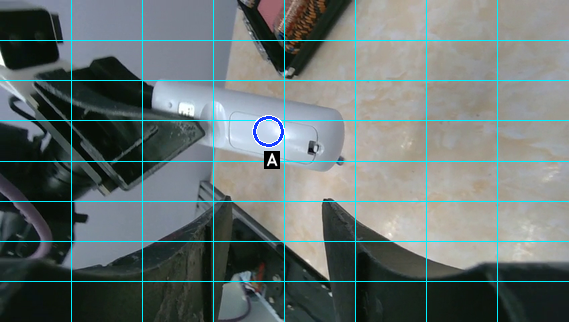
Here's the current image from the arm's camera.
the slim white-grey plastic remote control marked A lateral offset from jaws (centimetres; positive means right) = -0.7
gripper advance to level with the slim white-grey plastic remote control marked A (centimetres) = 5.9
